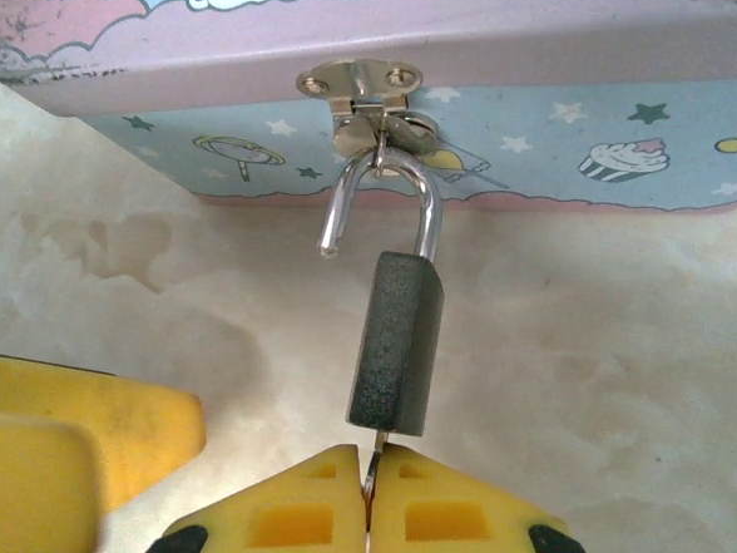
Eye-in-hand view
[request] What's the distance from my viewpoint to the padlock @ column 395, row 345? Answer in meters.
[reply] It's roughly 0.081 m from the lens.
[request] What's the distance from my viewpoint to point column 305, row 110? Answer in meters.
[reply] It's roughly 0.103 m from the lens.
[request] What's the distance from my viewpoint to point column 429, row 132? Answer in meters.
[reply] It's roughly 0.102 m from the lens.
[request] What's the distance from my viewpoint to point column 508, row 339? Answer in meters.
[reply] It's roughly 0.131 m from the lens.
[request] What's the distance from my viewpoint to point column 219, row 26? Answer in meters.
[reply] It's roughly 0.087 m from the lens.
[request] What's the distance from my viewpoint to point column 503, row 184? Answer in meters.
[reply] It's roughly 0.125 m from the lens.
